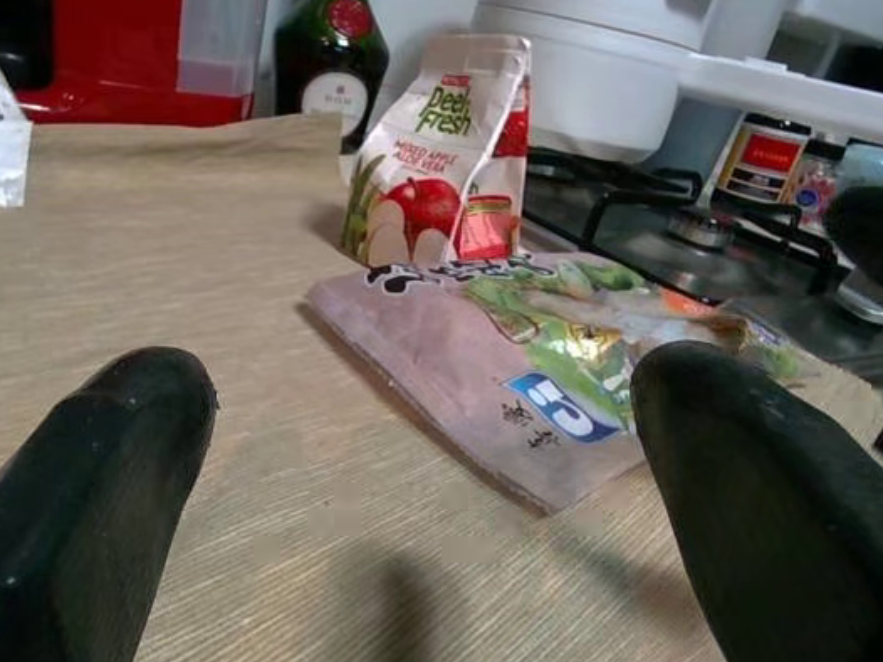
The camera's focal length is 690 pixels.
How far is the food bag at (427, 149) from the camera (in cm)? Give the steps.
Physical span ≈ 7.5 cm
Opposite edges: (363, 145), (525, 157)
Apparent span = √((525 − 363)² + (157 − 145)²) = 162 px
Depth = focal length × physical span ÷ apparent span = 690 × 7.5 ÷ 162 = 31.9 cm
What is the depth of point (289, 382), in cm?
21.4
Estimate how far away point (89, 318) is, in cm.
22.8
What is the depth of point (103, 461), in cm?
6.8
